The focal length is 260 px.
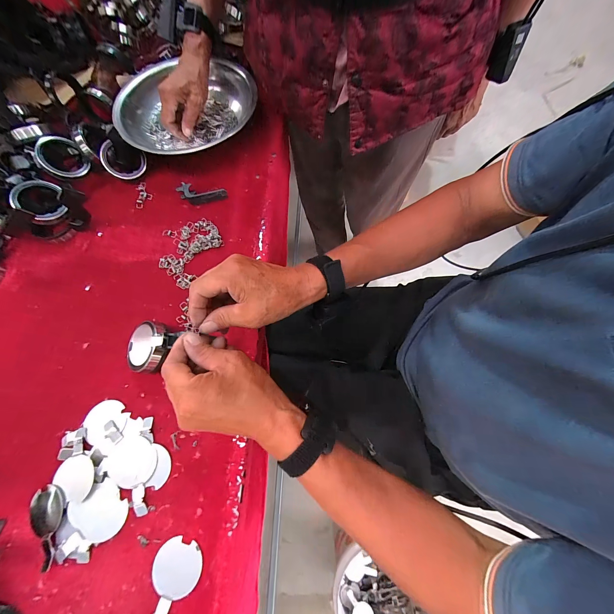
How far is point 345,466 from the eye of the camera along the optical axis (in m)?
0.25

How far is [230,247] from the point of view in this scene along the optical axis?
440mm

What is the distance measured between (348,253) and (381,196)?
0.41 m

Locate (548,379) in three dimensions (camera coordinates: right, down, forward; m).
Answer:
(0.187, 0.056, 0.205)

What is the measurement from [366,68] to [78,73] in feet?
2.01

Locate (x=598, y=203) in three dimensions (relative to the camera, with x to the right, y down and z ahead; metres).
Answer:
(0.219, -0.078, 0.199)

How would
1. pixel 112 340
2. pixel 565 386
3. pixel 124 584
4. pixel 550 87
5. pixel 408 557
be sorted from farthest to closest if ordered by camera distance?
pixel 550 87 > pixel 112 340 > pixel 124 584 > pixel 408 557 > pixel 565 386

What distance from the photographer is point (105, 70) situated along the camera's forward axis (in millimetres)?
505

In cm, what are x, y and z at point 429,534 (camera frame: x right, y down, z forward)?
(10.8, 20.2, 23.4)

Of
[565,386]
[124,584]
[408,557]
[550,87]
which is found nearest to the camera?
[565,386]

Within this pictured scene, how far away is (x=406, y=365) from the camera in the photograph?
0.43m

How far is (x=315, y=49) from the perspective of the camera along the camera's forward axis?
36.0 centimetres

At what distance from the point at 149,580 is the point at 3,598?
157 mm

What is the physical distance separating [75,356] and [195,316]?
0.805 ft

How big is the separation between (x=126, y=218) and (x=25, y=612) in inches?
20.43

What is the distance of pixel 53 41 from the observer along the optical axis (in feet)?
1.73

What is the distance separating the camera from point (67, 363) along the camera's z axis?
383mm

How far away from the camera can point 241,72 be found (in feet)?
1.61

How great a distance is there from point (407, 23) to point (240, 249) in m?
0.36

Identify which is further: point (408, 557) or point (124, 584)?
point (124, 584)

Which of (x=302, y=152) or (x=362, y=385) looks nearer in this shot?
(x=362, y=385)

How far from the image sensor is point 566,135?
0.23 meters

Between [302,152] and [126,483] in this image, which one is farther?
[302,152]
